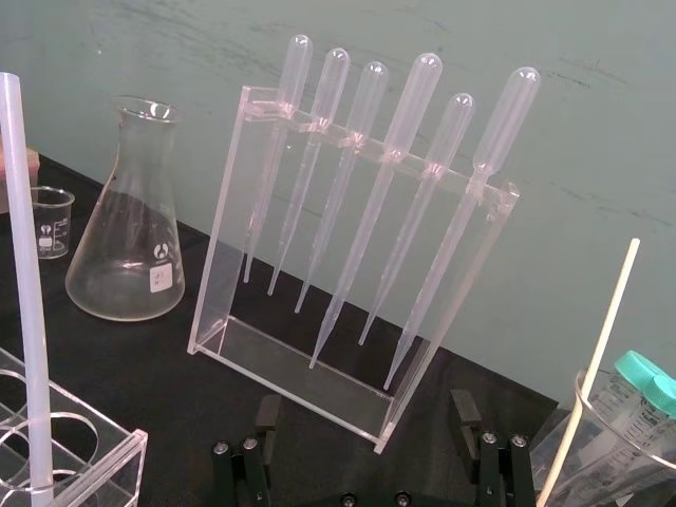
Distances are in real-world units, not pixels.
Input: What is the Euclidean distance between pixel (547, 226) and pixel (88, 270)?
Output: 53.9 cm.
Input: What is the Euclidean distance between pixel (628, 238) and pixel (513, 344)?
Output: 21.4 cm.
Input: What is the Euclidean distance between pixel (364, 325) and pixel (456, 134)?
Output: 21.9 cm.
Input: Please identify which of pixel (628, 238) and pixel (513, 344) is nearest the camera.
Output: Pixel (628, 238).
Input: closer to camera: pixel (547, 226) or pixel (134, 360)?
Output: Pixel (134, 360).
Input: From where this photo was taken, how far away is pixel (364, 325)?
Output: 38.4 cm.
